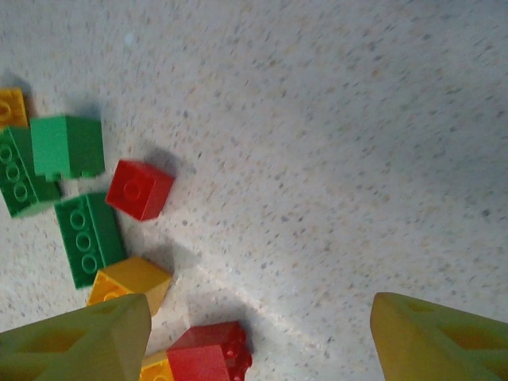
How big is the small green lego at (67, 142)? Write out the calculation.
Real span ≈ 4.1 cm
Edge pixels: (64, 116), (71, 178)
Apparent span = √((71 − 64)² + (178 − 116)²) = 62 px
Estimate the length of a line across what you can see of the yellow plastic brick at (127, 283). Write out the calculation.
Real span ≈ 4.7 cm
Edge pixels: (95, 278), (166, 289)
Apparent span = √((166 − 95)² + (289 − 278)²) = 72 px
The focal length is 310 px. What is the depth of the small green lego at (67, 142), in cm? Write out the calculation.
Depth = focal length × real span / apparent span = 310 × 4.1 / 62 = 20.5 cm
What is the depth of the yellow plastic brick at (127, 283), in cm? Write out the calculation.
Depth = focal length × real span / apparent span = 310 × 4.7 / 72 = 20.2 cm
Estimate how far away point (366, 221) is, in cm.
18.4
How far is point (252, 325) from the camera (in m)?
0.207
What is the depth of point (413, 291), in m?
0.178
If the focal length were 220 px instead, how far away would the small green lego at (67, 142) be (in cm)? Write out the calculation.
Depth = focal length × real span / apparent span = 220 × 4.1 / 62 = 14.5 cm
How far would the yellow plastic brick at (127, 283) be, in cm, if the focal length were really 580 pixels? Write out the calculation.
Depth = focal length × real span / apparent span = 580 × 4.7 / 72 = 37.9 cm
